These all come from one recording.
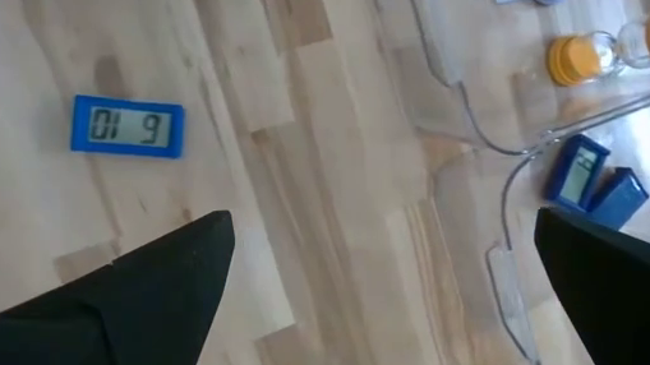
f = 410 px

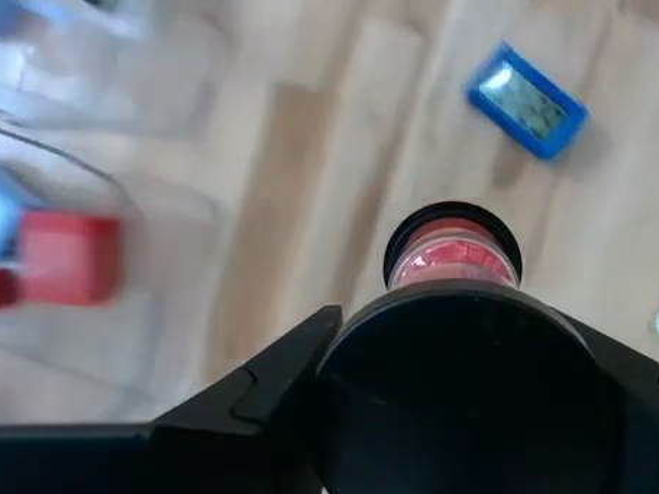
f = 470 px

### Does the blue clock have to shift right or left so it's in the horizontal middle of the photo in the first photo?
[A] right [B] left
[A] right

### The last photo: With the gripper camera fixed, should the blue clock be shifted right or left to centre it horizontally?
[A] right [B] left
[B] left

